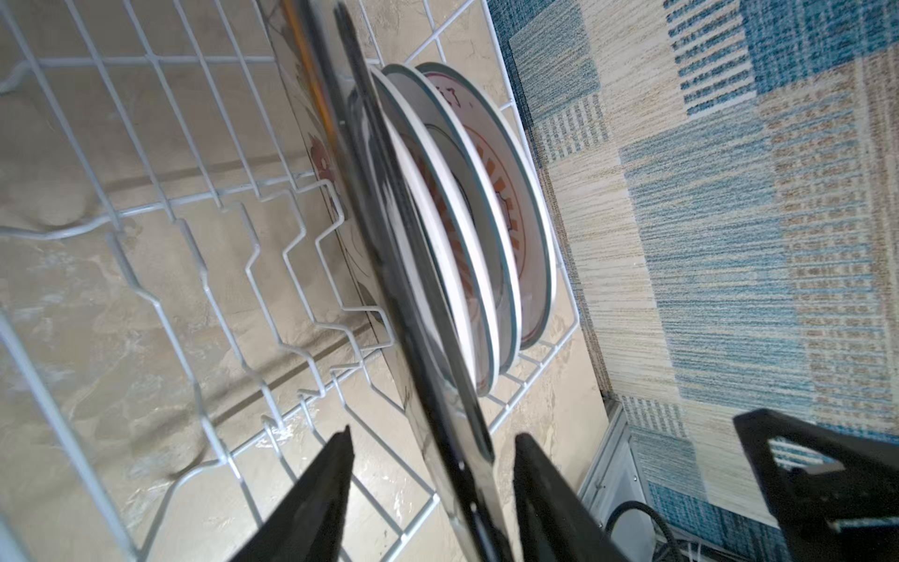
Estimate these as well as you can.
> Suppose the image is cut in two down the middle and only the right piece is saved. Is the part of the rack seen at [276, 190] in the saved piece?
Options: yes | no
no
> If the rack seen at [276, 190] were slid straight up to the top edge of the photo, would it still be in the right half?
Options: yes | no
no
